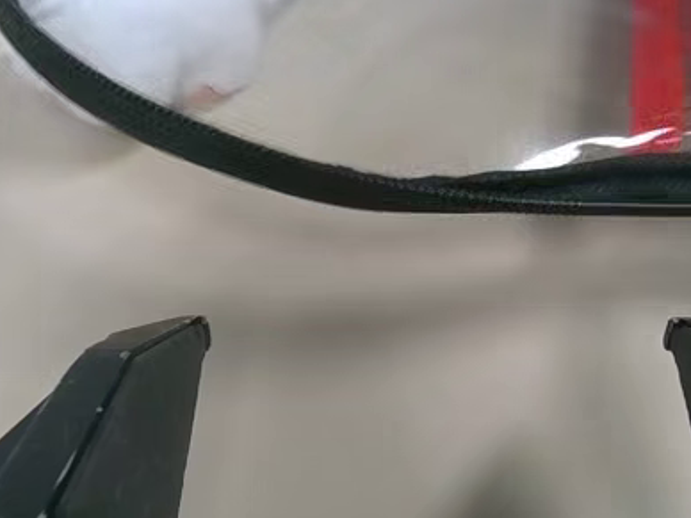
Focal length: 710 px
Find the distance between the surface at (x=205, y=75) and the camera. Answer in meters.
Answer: around 0.196 meters
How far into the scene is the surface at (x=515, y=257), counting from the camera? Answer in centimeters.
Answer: around 15.1 centimeters
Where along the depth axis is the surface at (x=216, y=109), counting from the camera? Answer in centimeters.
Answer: around 19.2 centimeters
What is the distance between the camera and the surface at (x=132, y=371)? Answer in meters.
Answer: around 0.075 meters
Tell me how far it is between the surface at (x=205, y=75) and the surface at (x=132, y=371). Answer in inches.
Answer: around 5.4 inches
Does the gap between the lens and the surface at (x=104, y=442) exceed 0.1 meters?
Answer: no
